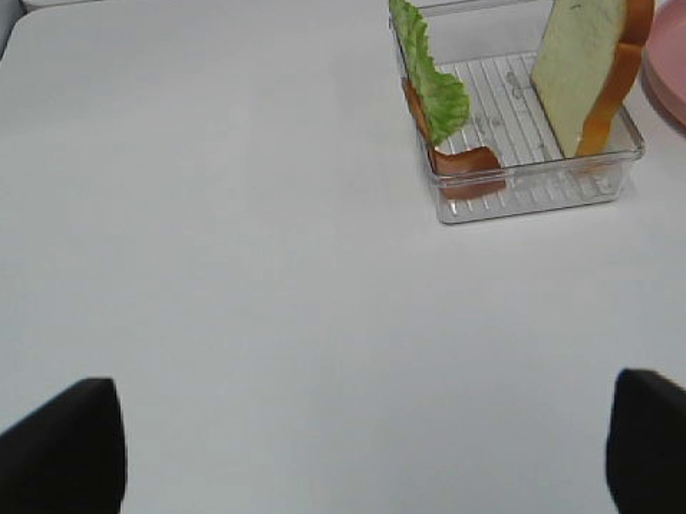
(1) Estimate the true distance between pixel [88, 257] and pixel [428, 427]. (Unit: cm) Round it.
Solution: Around 25 cm
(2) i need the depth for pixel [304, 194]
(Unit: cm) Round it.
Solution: Around 50 cm
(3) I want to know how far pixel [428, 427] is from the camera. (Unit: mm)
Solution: Around 379 mm
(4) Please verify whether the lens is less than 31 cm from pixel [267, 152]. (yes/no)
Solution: No
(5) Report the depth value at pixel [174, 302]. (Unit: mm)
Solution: Around 450 mm
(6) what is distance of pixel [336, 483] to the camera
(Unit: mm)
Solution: Around 366 mm
